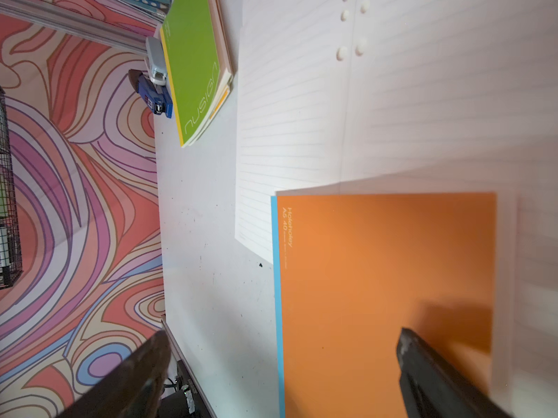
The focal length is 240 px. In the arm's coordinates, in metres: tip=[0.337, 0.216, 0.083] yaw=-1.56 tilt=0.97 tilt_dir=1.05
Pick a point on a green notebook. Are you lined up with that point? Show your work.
Green notebook: pixel (192, 31)
Going straight down, the gripper lands at: (379, 301)
Error right in the image ≈ -0.262 m
Error up in the image ≈ 0.268 m
Image right, in the arm's axes = (cos(yaw), sin(yaw)) = (cos(-1.56), sin(-1.56)) = (0.011, -1.000)
Image up, in the arm's axes = (-sin(yaw), cos(yaw)) = (1.000, 0.011)
Move = error right × image right + error up × image up = -0.262 × (0.011, -1.000) + 0.268 × (1.000, 0.011) = (0.265, 0.265) m
Goal = tip + move = (0.337, 0.216) + (0.265, 0.265) = (0.602, 0.481) m
Distance to move = √(0.265² + 0.265²) = 0.375 m
Lined up (within 0.02 m)? 0.375 ≥ 0.02, so no
